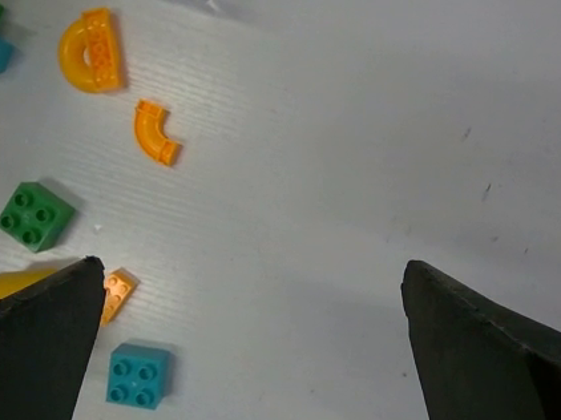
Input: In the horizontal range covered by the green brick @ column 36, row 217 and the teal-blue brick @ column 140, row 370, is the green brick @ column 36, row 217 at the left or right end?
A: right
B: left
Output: B: left
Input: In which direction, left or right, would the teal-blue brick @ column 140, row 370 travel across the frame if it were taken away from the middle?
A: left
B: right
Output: A: left
